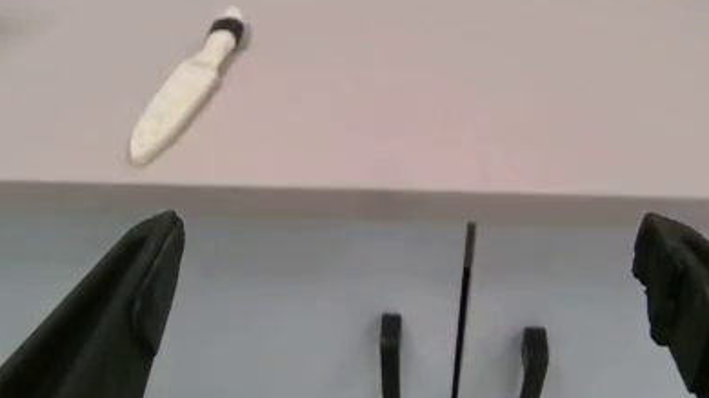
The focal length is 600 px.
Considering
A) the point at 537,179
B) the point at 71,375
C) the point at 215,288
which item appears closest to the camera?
the point at 71,375

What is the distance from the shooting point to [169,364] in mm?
397

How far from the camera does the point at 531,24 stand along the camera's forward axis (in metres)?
0.437

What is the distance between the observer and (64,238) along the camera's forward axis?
0.338 m

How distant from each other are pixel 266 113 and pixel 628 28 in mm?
271

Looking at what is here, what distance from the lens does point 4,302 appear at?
38.0 cm

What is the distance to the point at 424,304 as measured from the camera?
0.331 m

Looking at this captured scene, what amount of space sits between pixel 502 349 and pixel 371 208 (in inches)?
5.06

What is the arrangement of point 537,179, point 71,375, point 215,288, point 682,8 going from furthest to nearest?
1. point 682,8
2. point 215,288
3. point 537,179
4. point 71,375

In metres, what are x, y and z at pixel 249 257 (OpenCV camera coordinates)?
(-0.058, 0.033, 0.328)

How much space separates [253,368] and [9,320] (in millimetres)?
163

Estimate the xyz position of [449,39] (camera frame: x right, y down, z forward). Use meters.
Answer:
(0.066, -0.110, 0.420)

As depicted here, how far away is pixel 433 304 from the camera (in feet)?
1.084

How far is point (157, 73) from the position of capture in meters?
0.391

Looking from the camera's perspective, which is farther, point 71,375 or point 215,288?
point 215,288

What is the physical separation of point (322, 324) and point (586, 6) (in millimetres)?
319

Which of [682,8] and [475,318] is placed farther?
[682,8]

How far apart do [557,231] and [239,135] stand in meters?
0.173

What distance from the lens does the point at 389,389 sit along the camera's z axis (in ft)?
1.158

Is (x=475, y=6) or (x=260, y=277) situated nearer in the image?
(x=260, y=277)

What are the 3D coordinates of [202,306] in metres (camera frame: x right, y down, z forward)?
(-0.092, 0.065, 0.357)

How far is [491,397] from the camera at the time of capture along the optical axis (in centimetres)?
37.0

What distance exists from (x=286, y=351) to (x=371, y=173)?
145 mm
